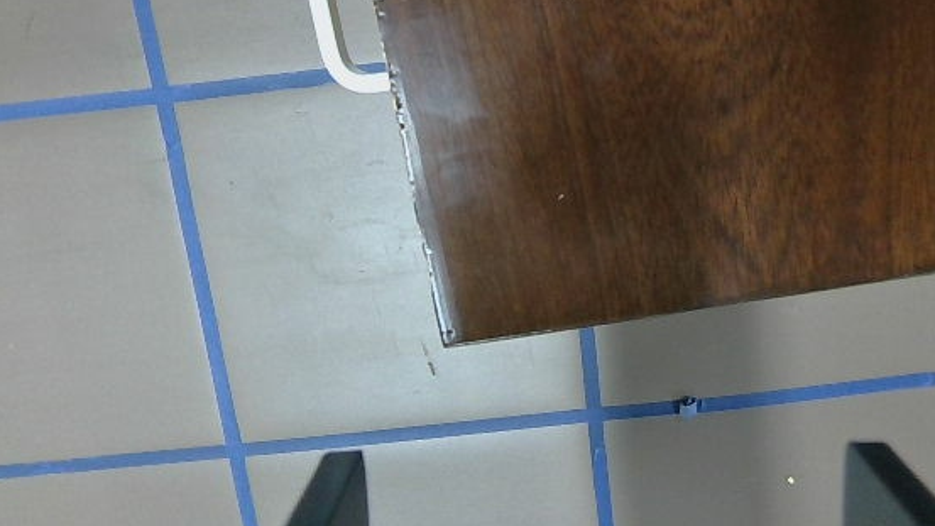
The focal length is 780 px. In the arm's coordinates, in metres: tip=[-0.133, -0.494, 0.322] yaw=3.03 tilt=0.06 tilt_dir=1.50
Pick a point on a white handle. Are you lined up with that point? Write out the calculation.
White handle: at (349, 76)
Spot straight below the gripper: (575, 291)
Error right in the image ≈ -0.088 m
Error up in the image ≈ 0.074 m
Image right, in the arm's axes = (cos(yaw), sin(yaw)) = (cos(3.03), sin(3.03)) = (-0.994, 0.111)
Image up, in the arm's axes = (-sin(yaw), cos(yaw)) = (-0.111, -0.994)
Move = error right · image right + error up · image up = -0.088 · (-0.994, 0.111) + 0.074 · (-0.111, -0.994) = (0.079, -0.083) m
Target = tip + move = (-0.133, -0.494) + (0.079, -0.083) = (-0.054, -0.577) m
Distance to move = √(0.079² + (-0.083)²) = 0.115 m
Lined up (within 0.02 m)? 0.115 ≥ 0.02, so no
